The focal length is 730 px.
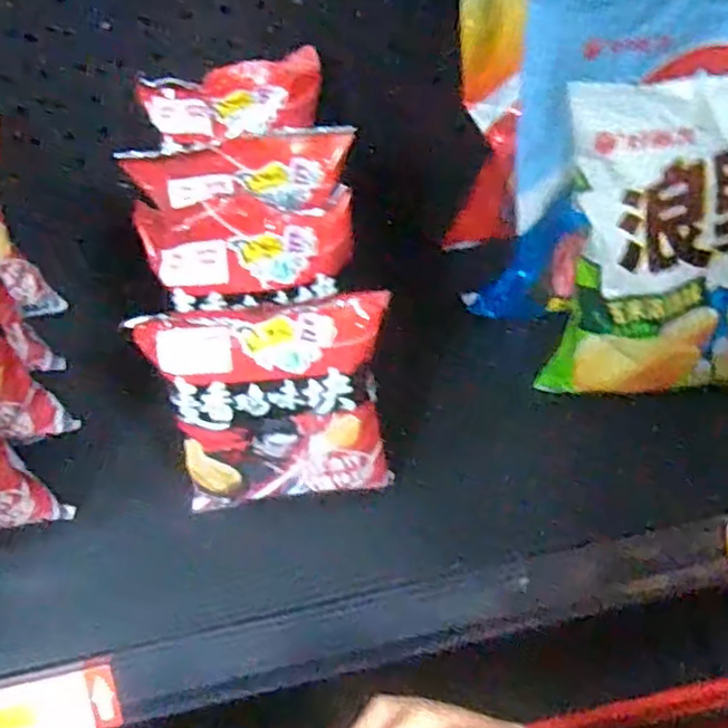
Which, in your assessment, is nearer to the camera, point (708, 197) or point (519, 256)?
point (708, 197)

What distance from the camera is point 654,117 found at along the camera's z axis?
406 millimetres

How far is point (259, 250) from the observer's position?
1.387 ft

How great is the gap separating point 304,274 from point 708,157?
0.755 ft

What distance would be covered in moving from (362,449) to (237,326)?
0.111 metres

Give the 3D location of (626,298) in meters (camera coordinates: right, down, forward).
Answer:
(0.160, -0.039, 0.449)

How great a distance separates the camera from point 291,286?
16.64 inches

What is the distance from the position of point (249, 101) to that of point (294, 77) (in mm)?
34

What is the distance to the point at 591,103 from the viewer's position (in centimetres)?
40.4

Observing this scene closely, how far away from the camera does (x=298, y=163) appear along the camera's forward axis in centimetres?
45.9

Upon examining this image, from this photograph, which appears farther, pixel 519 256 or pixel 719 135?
pixel 519 256

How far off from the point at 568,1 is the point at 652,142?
0.085 meters

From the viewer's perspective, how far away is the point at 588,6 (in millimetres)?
393

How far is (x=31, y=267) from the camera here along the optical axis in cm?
55.1

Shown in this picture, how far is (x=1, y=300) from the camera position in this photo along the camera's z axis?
492 mm

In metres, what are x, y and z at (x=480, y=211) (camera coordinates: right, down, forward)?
(0.095, -0.123, 0.608)

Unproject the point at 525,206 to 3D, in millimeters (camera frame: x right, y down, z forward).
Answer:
(102, -99, 469)

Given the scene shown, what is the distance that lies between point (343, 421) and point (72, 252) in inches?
11.99

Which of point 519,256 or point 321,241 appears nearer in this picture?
point 321,241

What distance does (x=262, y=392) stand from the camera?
0.395 meters

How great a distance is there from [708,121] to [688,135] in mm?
13
